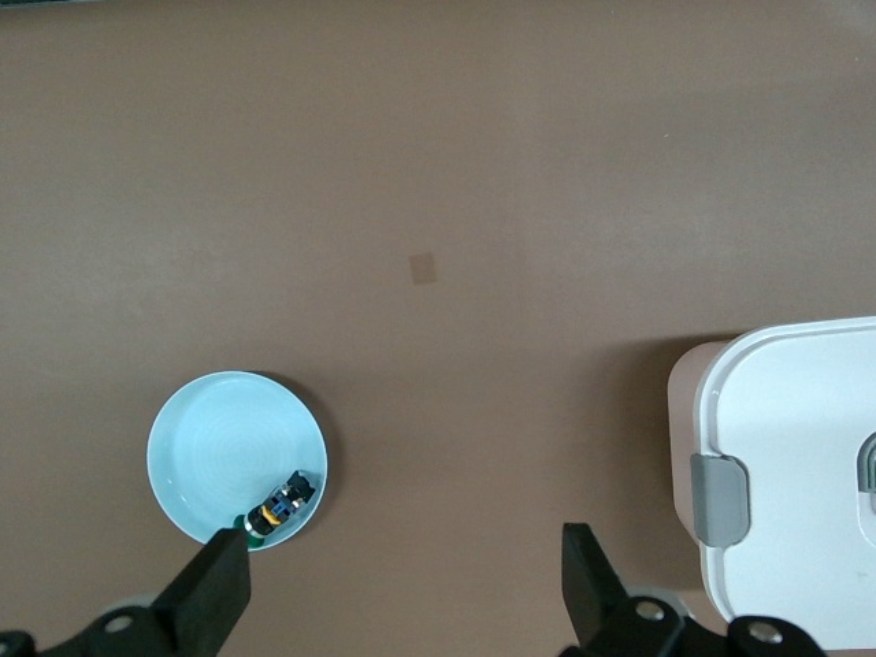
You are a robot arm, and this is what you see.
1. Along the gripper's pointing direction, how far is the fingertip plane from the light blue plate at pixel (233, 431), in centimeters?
37.1 cm.
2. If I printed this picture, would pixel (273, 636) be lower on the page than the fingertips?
Yes.
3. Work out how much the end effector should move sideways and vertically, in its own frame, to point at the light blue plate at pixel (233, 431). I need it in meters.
Shift 0.204 m to the left and 0.070 m down.
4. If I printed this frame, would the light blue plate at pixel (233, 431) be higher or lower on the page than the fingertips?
In the frame, the light blue plate at pixel (233, 431) appears higher than the fingertips.
